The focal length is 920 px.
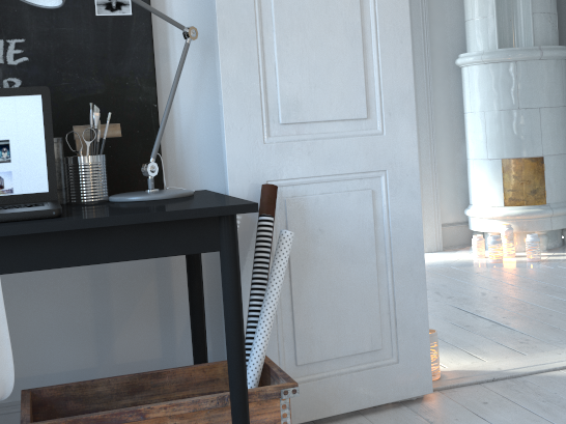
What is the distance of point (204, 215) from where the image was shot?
2093 millimetres

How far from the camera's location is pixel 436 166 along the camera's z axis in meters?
6.30

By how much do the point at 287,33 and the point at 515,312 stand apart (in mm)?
2085

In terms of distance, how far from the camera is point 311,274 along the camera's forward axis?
284cm

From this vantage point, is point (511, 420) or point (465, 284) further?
point (465, 284)

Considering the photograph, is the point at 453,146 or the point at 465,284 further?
the point at 453,146

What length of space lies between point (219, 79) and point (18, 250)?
893 millimetres

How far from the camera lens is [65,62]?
2.68 meters

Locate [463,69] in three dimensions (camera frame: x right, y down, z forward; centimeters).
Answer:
(122, -96, 612)

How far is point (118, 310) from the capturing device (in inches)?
112

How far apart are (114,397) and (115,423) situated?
0.32 metres

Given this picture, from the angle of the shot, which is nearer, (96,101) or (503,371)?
(96,101)

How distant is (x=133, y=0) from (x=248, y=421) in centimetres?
115

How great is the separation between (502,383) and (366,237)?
29.6 inches

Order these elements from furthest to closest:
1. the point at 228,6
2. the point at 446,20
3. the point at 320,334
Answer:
the point at 446,20
the point at 320,334
the point at 228,6

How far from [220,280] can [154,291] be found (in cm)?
20

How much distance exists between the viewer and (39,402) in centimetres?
249

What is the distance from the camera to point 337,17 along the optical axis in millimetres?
2829

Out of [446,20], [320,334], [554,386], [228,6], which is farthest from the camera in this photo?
[446,20]

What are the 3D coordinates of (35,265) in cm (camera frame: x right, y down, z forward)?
(-54, 12, 206)

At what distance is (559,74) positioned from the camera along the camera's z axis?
5908mm

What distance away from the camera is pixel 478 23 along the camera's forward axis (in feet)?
19.6

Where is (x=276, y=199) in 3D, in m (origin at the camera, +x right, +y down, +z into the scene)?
(-0.02, -0.04, 2.71)
